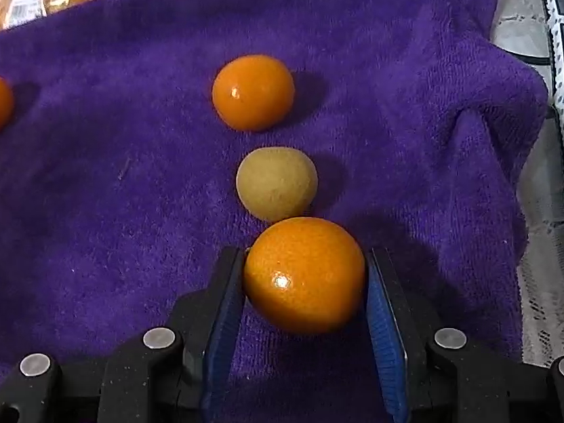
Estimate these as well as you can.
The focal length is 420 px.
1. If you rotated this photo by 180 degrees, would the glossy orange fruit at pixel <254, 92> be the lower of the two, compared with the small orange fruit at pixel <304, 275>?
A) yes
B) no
A
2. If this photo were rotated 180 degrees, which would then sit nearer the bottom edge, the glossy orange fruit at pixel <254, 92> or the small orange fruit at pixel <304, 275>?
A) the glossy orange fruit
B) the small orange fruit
A
